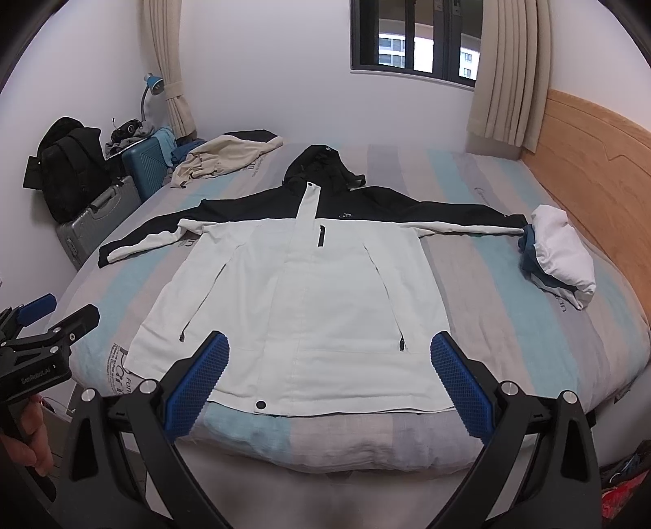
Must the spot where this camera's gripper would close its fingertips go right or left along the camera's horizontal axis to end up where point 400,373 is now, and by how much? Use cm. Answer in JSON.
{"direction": "right", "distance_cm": 11.0}

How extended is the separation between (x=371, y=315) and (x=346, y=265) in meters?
0.144

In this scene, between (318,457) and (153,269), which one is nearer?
(318,457)

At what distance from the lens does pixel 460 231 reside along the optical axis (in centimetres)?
67.4

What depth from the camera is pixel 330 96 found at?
1083 mm

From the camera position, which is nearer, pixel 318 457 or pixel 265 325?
pixel 318 457

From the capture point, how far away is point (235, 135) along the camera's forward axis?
1150 millimetres

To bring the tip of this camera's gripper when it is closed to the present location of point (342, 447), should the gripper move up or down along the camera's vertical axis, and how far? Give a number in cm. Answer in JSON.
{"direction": "down", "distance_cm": 22.5}

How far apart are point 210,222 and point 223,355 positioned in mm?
671

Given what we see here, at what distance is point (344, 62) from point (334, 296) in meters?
1.176

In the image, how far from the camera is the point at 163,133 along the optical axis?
100.2 cm

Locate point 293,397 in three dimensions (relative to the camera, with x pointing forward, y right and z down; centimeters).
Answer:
(34.1, -5.8, 19.8)

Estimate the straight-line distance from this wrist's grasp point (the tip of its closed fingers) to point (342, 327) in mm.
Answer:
318

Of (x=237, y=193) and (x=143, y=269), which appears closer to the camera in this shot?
(x=143, y=269)

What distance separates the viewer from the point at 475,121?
3.253 ft

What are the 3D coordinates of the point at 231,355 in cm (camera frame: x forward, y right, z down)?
(39.4, -17.5, 15.5)

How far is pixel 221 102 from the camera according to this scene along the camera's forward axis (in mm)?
1093

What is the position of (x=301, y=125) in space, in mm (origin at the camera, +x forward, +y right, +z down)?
(1200, -167, -764)

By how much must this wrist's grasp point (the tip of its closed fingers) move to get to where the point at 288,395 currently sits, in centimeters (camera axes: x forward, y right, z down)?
(21.4, -6.7, 16.0)

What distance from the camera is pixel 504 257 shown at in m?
0.588

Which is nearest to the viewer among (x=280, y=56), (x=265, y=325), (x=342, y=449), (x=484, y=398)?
(x=484, y=398)

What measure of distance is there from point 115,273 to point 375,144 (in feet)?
4.206

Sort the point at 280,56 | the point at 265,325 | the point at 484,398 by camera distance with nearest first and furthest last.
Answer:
the point at 484,398 < the point at 265,325 < the point at 280,56

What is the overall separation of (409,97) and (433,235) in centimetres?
88.1

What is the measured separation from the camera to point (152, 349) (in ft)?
1.195

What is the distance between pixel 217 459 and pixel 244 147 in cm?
122.5

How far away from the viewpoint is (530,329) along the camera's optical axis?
16.04 inches
